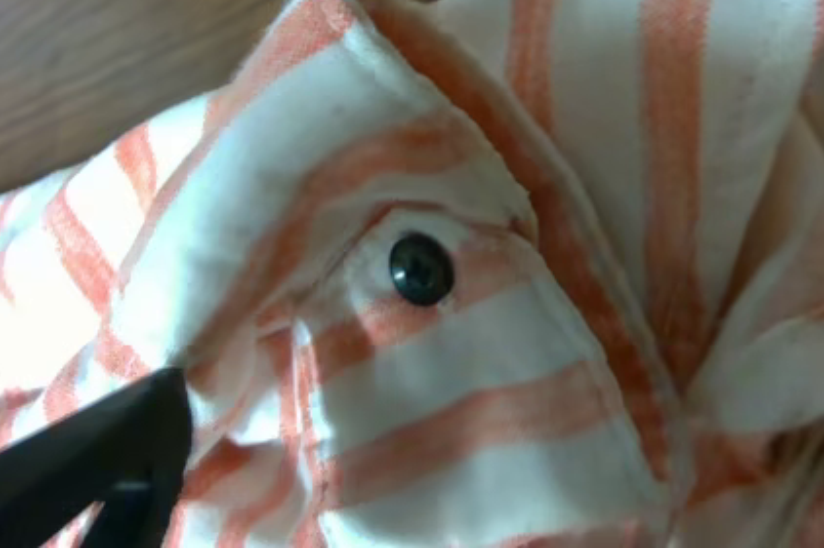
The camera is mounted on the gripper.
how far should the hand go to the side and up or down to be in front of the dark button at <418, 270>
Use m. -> Left 0.011 m / up 0.023 m.
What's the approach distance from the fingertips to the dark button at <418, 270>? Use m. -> 0.008 m.
